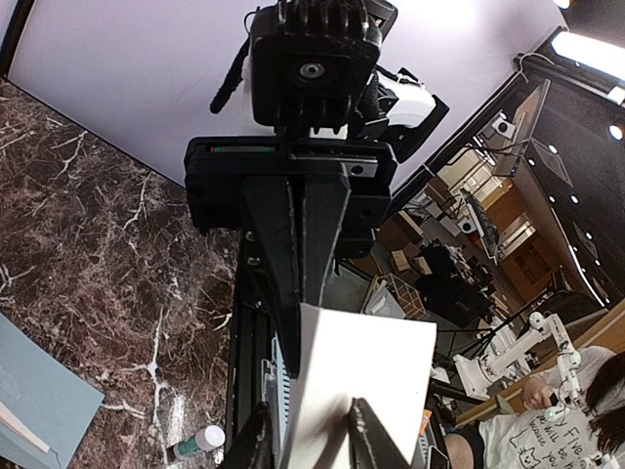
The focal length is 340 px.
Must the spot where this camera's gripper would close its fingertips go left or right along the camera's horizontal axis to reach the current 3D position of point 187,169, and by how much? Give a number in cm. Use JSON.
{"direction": "left", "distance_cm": 5.4}

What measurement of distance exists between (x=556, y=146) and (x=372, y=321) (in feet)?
17.512

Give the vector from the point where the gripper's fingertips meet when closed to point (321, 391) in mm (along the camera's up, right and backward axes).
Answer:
(13, 2, 11)

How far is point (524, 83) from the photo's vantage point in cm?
62.8

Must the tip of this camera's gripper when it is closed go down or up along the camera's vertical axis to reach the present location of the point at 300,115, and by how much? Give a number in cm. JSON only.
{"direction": "up", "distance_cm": 9.9}

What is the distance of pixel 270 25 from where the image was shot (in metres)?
0.079

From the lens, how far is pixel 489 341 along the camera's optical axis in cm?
290.0

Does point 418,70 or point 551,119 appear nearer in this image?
point 418,70

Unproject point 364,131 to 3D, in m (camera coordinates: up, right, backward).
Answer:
(0.082, 0.047, -0.252)

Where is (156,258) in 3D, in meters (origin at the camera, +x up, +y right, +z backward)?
(-0.037, -0.241, -0.510)

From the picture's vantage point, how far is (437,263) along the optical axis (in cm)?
354.2

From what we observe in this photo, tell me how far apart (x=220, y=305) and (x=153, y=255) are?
5.40 inches

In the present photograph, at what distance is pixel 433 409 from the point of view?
0.720 m

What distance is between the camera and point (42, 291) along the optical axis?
32.8 centimetres

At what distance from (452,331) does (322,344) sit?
3832mm

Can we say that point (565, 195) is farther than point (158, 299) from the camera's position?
Yes

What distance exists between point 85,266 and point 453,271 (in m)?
3.522

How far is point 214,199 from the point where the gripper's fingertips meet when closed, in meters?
0.105

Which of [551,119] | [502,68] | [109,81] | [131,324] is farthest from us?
[551,119]

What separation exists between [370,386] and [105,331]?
39.4cm

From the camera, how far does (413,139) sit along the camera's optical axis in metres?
0.467

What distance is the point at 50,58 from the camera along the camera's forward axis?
52.3 cm

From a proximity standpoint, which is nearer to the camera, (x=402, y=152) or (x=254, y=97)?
(x=254, y=97)

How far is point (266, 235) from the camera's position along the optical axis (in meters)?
0.131

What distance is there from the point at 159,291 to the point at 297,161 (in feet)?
1.331

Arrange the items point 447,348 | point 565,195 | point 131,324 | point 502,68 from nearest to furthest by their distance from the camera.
point 131,324, point 502,68, point 447,348, point 565,195

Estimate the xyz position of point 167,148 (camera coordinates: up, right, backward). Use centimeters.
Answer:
(19.7, -30.8, -69.4)
